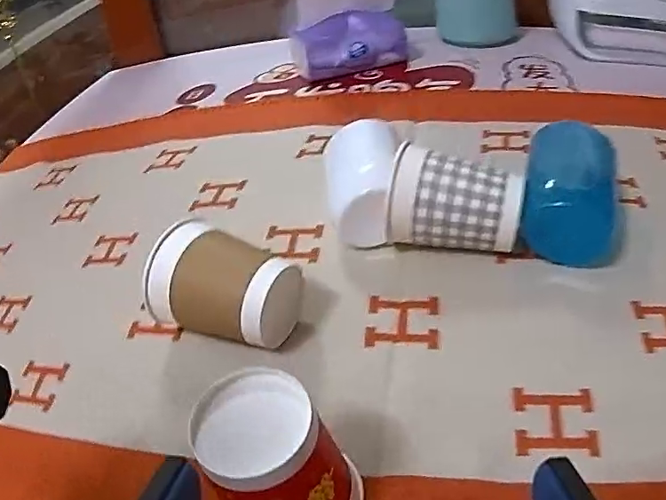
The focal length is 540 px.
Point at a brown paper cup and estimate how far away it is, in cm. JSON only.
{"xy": [203, 279], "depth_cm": 31.0}
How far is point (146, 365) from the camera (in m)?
0.341
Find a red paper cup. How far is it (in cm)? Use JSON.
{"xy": [287, 487], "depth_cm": 20.4}
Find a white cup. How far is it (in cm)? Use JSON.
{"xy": [361, 150], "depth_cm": 37.8}
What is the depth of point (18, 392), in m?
0.340
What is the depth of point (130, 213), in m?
0.476
